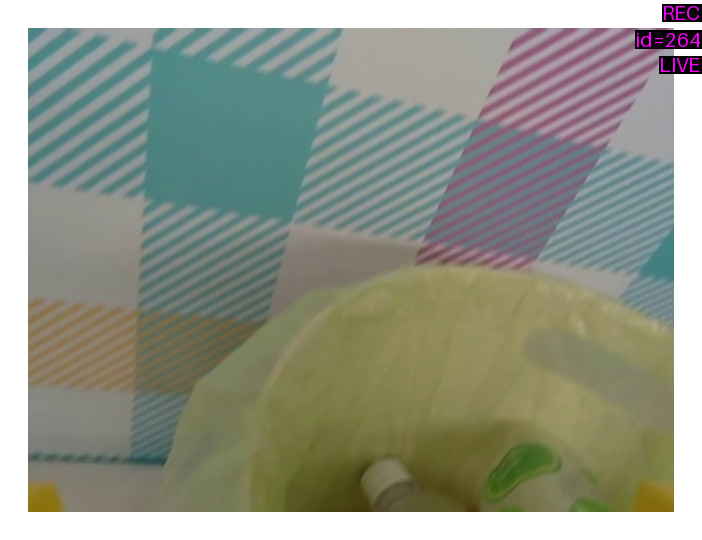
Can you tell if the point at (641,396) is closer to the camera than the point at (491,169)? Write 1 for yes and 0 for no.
1

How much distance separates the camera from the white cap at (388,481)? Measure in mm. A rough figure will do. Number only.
300

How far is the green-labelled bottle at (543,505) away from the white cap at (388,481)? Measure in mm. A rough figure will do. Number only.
81

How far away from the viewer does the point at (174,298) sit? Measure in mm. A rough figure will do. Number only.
372

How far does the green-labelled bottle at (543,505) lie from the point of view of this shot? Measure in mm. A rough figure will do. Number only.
259

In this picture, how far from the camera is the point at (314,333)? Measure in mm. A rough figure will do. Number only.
211

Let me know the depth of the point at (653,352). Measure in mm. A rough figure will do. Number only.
282

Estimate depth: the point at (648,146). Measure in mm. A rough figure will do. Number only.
350

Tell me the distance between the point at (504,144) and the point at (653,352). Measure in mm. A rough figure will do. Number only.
141

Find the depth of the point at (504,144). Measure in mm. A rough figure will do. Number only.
334

